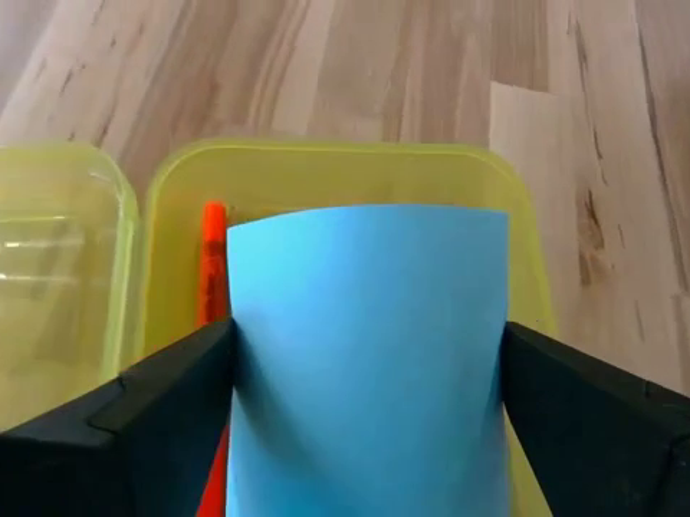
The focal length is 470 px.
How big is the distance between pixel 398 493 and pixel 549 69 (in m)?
0.247

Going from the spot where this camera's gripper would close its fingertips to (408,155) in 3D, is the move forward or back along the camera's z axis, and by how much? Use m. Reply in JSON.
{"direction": "forward", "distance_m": 0.077}

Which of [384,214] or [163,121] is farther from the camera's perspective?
[163,121]

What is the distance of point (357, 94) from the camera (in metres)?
0.231

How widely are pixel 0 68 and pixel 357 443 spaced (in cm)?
23.9

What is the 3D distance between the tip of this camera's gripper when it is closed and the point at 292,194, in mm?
101

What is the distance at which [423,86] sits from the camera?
9.40 inches

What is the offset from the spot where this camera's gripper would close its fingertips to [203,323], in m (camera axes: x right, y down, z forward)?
(-0.060, 0.005, 0.063)

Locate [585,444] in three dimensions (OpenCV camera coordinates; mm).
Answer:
(39, 30, 75)

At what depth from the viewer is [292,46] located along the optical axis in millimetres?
237

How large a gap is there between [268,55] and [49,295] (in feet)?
0.493

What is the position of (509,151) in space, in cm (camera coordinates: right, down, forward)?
(8.1, -5.3, 23.1)

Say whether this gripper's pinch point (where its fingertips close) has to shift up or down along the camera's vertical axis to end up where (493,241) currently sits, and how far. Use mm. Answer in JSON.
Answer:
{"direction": "up", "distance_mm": 23}

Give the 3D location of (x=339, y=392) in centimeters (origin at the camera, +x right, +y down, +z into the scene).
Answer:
(-0.1, 2.4, 8.2)

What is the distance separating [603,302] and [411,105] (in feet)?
0.420

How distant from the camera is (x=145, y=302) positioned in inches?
6.64

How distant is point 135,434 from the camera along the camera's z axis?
2.32 inches

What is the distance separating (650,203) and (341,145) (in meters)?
0.159

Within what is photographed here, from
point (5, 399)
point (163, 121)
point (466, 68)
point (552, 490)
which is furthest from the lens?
point (466, 68)

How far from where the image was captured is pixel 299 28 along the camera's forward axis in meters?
0.242

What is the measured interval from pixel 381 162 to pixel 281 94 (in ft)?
0.237

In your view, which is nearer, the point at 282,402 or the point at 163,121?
the point at 282,402

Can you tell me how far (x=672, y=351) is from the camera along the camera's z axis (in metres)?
0.204

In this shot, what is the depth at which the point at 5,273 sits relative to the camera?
17.7 cm

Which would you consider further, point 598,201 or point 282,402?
point 598,201

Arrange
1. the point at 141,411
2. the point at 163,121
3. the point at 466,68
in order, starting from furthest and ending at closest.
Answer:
the point at 466,68 → the point at 163,121 → the point at 141,411

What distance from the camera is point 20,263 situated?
17.9 cm
